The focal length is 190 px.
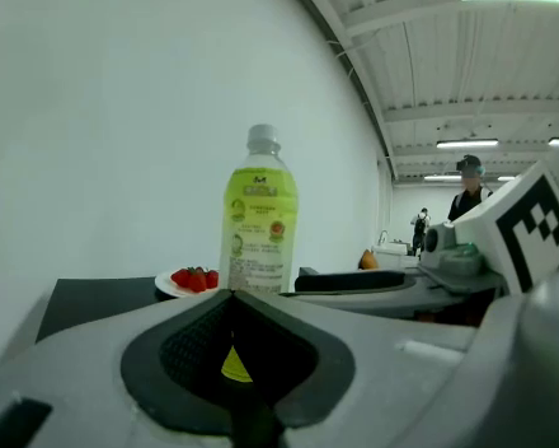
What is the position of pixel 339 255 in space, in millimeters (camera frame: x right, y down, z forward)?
(468, 243, 1518)

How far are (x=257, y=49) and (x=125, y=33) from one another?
0.537 m

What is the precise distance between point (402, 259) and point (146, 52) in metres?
3.487

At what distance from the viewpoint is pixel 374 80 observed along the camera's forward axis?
2027mm

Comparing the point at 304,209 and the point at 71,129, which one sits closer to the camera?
the point at 71,129

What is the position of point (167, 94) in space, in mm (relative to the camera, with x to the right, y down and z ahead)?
(-258, -311, 342)

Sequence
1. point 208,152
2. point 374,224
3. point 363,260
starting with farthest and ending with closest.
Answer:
point 374,224 > point 363,260 > point 208,152

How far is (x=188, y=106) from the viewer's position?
1.297 feet

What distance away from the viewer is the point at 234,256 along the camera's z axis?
137 mm

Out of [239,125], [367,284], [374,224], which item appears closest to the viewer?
[367,284]

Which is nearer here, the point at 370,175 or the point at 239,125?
the point at 239,125

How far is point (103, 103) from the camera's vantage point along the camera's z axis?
23.0 cm

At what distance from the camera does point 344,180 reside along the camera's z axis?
1.503 m

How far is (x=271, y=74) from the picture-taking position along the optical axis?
67.1cm

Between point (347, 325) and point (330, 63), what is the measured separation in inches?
76.72

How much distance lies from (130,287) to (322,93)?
1.420 metres

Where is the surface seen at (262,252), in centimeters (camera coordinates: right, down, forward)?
(-1.2, 2.0, 13.6)

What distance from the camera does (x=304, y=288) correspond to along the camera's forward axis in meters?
0.180

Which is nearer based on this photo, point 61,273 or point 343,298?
point 343,298

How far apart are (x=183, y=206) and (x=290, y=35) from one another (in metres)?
1.138

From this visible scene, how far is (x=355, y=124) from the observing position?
6.096 ft

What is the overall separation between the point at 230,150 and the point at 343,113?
1.431 m

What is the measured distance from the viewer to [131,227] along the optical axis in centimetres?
32.2
